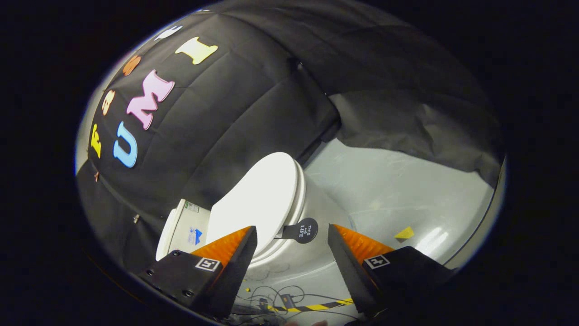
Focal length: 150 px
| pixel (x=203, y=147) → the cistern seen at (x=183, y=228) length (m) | 0.579 |
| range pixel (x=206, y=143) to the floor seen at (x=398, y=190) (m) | 1.105 |
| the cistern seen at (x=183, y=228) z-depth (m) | 0.382 |
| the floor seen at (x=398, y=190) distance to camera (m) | 0.566 |
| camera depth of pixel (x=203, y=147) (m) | 0.774 |
